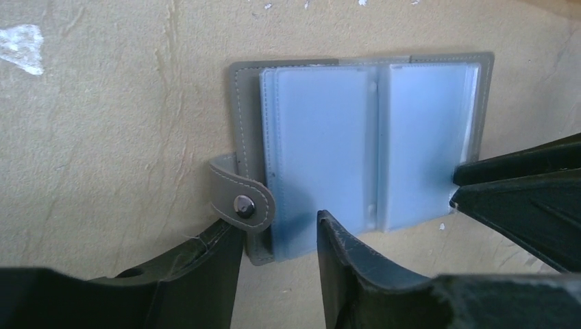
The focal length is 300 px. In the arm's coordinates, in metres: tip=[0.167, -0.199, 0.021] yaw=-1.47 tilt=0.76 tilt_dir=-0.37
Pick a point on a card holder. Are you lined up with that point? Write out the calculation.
Card holder: at (357, 151)
Where the gripper would land if lowered straight down: (278, 216)
Gap right in the image ≈ 0.044 m
Gap up in the image ≈ 0.032 m
Image right, in the arm's axes = (cos(yaw), sin(yaw)) = (cos(-1.47), sin(-1.47)) = (0.101, -0.995)
Image up, in the arm's axes = (-sin(yaw), cos(yaw)) = (0.995, 0.101)
Move = gap right × image right + gap up × image up = 0.044 × (0.101, -0.995) + 0.032 × (0.995, 0.101) = (0.036, -0.041) m
New position = tip + move = (0.167, -0.199) + (0.036, -0.041) = (0.203, -0.240) m
Distance to move = √(0.036² + (-0.041)²) = 0.055 m
Lined up (within 0.02 m)? 0.055 ≥ 0.02, so no
